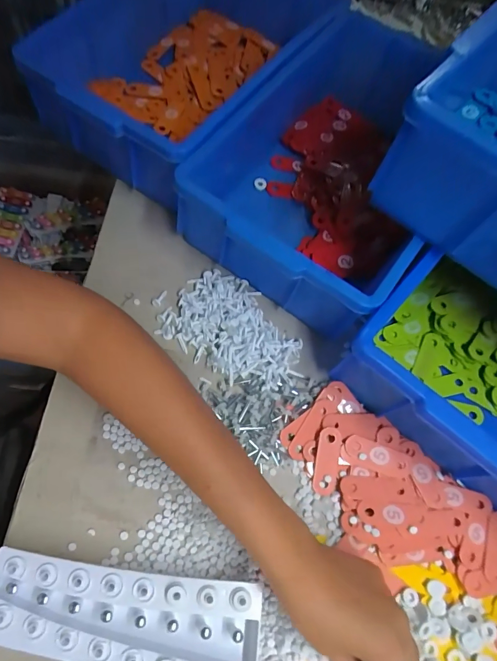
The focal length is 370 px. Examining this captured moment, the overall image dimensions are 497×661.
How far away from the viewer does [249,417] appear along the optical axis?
0.379 m

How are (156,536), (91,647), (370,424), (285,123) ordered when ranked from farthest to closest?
(285,123) → (370,424) → (156,536) → (91,647)

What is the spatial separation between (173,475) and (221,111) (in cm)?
38.9

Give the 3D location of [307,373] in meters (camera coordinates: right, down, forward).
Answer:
(0.061, 0.056, 0.428)

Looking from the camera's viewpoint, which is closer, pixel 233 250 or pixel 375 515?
pixel 375 515

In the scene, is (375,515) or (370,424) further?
(370,424)

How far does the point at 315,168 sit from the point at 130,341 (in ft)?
1.303

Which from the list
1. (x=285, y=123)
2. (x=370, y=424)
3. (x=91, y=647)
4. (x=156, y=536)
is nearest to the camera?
(x=91, y=647)

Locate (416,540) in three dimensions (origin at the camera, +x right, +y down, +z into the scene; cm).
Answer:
(15.5, 20.5, 34.8)

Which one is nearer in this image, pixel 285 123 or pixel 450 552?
pixel 450 552

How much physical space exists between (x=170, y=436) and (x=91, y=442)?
0.123 metres

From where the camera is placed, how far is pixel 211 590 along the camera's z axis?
273 millimetres

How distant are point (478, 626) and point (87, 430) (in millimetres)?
409

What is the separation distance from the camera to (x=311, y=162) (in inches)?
22.19

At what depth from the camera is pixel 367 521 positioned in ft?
1.152

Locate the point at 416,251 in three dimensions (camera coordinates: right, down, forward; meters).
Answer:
(0.154, -0.065, 0.407)

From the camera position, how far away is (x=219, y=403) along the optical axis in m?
0.383

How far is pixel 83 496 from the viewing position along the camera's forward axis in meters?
0.312

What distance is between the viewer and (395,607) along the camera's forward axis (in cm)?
27.7

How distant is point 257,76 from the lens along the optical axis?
486mm

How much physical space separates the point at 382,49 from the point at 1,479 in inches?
29.35

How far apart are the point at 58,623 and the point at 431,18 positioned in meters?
0.996

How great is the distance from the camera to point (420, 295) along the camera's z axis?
485 mm
